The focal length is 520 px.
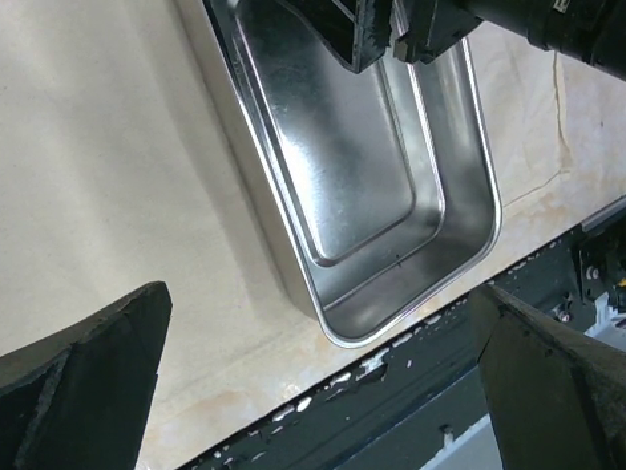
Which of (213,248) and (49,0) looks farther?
(213,248)

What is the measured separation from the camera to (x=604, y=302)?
540mm

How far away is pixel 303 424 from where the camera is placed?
0.350 m

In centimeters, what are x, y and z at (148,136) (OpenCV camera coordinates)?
(-8.3, -5.0, 26.0)

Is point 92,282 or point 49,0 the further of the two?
point 92,282

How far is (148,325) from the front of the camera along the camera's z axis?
5.23 inches

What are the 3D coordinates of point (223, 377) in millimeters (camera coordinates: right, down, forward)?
(-52, 84, 306)

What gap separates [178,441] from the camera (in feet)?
0.988

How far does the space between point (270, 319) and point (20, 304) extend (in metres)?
0.136

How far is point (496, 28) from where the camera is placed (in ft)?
1.268

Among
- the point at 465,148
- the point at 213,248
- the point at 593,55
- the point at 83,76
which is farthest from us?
the point at 465,148

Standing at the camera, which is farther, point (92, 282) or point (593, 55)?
point (92, 282)

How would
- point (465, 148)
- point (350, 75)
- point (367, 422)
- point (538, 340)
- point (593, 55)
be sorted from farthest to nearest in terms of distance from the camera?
point (367, 422)
point (465, 148)
point (350, 75)
point (593, 55)
point (538, 340)

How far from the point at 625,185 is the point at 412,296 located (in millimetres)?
350

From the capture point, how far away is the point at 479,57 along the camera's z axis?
382 mm

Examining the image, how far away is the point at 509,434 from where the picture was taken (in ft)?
0.387

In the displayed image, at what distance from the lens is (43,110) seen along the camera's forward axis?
233 mm

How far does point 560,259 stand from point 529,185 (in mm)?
96

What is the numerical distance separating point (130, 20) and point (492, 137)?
27.7 cm

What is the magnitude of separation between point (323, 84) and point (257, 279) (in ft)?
0.406

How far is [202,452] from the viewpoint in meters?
0.312

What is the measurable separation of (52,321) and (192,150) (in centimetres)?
10.9

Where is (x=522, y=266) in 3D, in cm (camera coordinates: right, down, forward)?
(18.6, 2.8, 45.8)
